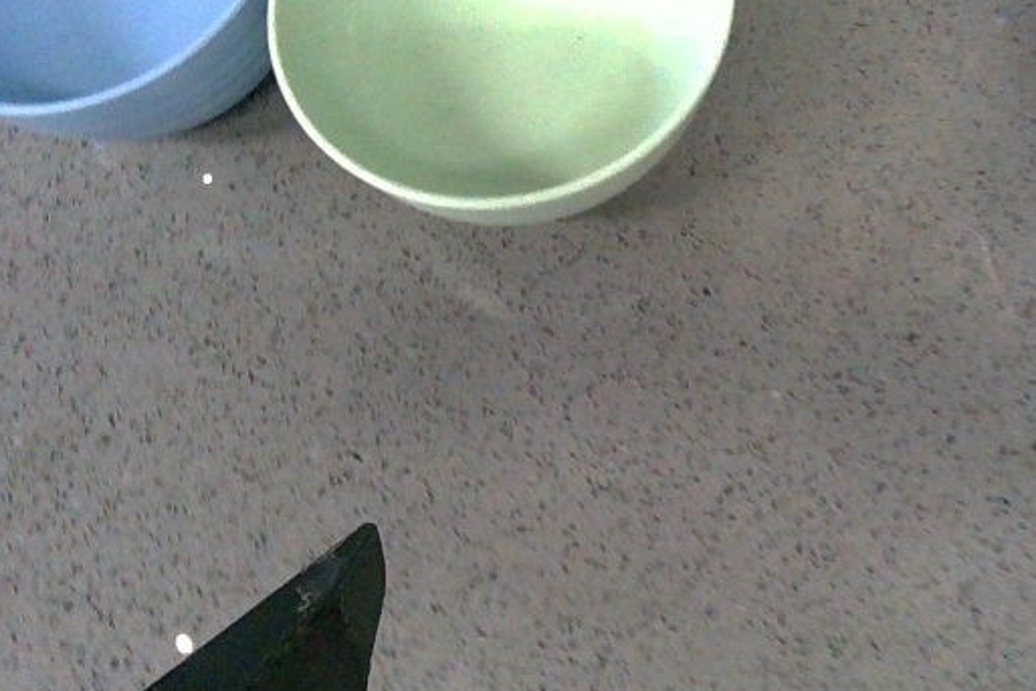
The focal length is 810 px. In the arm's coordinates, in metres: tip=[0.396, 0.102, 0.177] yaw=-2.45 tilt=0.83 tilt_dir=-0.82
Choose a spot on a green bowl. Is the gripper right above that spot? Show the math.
Green bowl: at (499, 41)
Spot straight below the gripper: (690, 588)
Offset right in the picture: about -0.067 m
Offset up in the picture: about 0.189 m
Picture right, in the arm's axes = (cos(yaw), sin(yaw)) = (cos(-2.45), sin(-2.45)) = (-0.770, -0.638)
Picture up, in the arm's axes = (-sin(yaw), cos(yaw)) = (0.638, -0.770)
Move = offset right * picture right + offset up * picture up = -0.067 * (-0.770, -0.638) + 0.189 * (0.638, -0.770) = (0.172, -0.103) m
New position = tip + move = (0.396, 0.102) + (0.172, -0.103) = (0.568, -0.001) m
Length of the move = sqrt(0.172^2 + (-0.103)^2) = 0.200 m
Lined up (within 0.02 m)? 0.200 >= 0.02, so no
